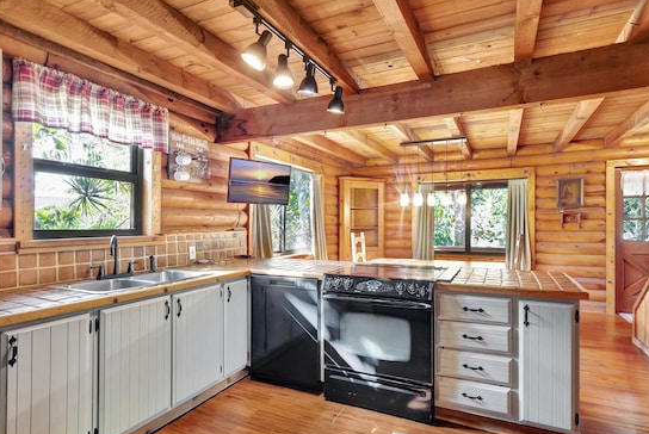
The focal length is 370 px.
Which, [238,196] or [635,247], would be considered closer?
[238,196]

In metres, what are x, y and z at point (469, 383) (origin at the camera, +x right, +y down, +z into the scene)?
(0.94, 1.08, 2.34)

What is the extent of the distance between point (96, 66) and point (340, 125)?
182 cm

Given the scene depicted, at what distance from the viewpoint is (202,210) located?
3.57 metres

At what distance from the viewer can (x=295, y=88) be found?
322 centimetres

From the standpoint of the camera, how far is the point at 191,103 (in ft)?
11.0

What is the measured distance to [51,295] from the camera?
198cm

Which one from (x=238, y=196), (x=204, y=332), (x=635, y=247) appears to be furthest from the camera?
(x=635, y=247)

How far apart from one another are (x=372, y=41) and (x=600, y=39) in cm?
148

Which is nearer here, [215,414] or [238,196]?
[215,414]

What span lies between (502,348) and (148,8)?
9.26 feet

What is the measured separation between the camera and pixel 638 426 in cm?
231

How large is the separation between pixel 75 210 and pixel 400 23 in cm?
244

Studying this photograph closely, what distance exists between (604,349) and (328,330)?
306cm

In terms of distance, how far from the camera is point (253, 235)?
4152 millimetres

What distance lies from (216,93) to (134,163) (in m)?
0.95

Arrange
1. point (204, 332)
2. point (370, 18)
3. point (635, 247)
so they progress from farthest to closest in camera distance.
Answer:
point (635, 247)
point (204, 332)
point (370, 18)

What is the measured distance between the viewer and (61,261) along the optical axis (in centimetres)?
238

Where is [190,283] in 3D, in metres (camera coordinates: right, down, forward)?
(-0.90, 0.45, 2.47)

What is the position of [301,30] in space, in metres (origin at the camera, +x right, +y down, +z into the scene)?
(-0.13, -1.08, 2.14)

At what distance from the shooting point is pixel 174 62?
111 inches

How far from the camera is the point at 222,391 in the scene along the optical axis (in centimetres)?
285

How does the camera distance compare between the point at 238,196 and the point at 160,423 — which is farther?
the point at 238,196
